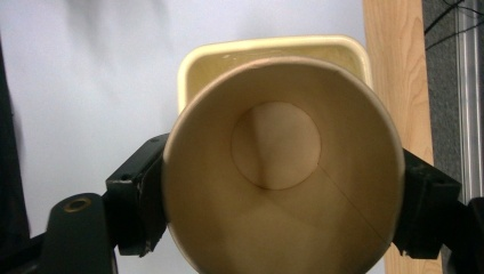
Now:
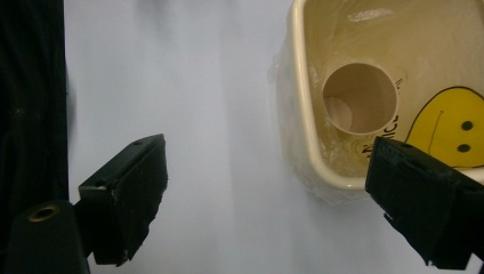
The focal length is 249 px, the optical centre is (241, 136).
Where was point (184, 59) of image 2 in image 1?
[120, 79]
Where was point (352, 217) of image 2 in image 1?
hidden
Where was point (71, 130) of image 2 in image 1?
[20, 149]
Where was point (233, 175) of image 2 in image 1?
hidden
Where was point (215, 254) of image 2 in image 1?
[158, 251]
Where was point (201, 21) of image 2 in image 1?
[134, 38]
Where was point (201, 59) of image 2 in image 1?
[137, 78]
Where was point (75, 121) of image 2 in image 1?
[24, 140]
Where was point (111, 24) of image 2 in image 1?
[45, 44]
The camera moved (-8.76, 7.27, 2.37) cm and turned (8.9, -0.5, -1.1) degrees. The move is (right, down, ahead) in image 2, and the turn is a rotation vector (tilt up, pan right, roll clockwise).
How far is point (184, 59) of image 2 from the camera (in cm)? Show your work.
In image 1: (120, 79)
Lens distortion: small
With the camera's turn undone = (120, 79) rotated by (-8.9, 0.5, 1.1) degrees = (126, 117)
Parallax in x = 126 - 184 = -58 px
Pixels from centre = 126 - 241 = -115 px
Depth = (focal length · move right - pixels from centre · move ahead) / parallax = (249 · (-8.76) - (-115) · 2.37) / (-58) = (-2181.24 - (-272.55)) / (-58) = -1908.69 / (-58) = 32.9 cm
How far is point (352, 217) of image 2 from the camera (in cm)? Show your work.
In image 1: hidden, so can't triangulate
Estimated depth ≈ 30.9 cm
